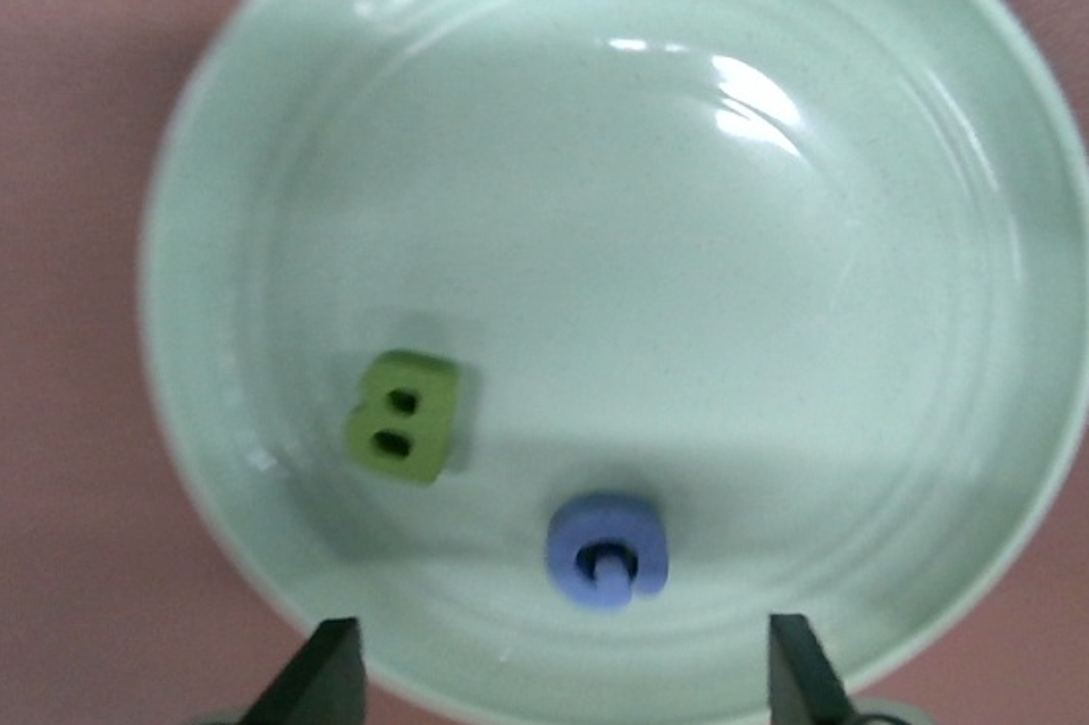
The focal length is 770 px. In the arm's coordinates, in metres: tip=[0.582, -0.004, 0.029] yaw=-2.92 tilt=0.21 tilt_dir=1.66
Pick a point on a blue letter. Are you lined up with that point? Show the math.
Blue letter: at (609, 550)
Going straight down, the gripper lands at: (574, 551)
Error right in the picture: about 0.009 m
Error up in the picture: about -0.002 m
Picture right, in the arm's axes = (cos(yaw), sin(yaw)) = (cos(-2.92), sin(-2.92)) = (-0.976, -0.220)
Picture up, in the arm's axes = (-sin(yaw), cos(yaw)) = (0.220, -0.976)
Move = error right * picture right + error up * picture up = 0.009 * (-0.976, -0.220) + (-0.002) * (0.220, -0.976) = (-0.009, 0.000) m
Target = tip + move = (0.582, -0.004) + (-0.009, 0.000) = (0.573, -0.004) m
Distance to move = sqrt((-0.009)^2 + 0.000^2) = 0.009 m
Lined up (within 0.02 m)? 0.009 < 0.02, so yes
